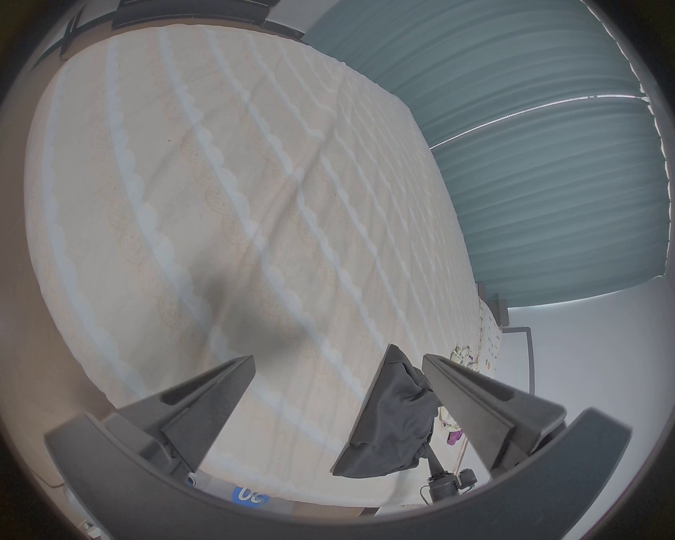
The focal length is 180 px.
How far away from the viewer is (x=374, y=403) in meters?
0.21

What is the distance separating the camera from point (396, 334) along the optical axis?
290 millimetres

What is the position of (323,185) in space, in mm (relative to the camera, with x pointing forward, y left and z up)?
(223, 15, 110)

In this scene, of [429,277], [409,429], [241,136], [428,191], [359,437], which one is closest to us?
[241,136]

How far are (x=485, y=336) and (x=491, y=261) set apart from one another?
0.73 m

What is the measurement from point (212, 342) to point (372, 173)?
350mm

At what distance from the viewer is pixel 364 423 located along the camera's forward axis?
0.641 feet

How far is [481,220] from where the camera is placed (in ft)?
3.99

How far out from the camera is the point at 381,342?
0.26 metres

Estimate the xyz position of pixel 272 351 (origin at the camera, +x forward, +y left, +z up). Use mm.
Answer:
(148, 56, -71)

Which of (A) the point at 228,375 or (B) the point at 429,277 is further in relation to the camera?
(B) the point at 429,277

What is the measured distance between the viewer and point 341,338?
206 mm

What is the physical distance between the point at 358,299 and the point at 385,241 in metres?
0.13

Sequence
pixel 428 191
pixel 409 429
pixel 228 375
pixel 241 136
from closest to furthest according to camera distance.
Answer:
pixel 228 375 → pixel 241 136 → pixel 409 429 → pixel 428 191

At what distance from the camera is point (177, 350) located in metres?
0.10

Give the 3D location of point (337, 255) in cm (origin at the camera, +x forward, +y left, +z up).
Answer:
(22.1, -0.3, 1.7)

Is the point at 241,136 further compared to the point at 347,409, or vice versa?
the point at 347,409

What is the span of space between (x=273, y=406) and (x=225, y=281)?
0.12m

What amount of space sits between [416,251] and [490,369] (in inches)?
48.37

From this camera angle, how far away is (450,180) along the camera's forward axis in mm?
1201

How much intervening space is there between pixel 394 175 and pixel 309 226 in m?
0.31

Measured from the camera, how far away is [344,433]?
183 millimetres

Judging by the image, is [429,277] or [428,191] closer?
[429,277]
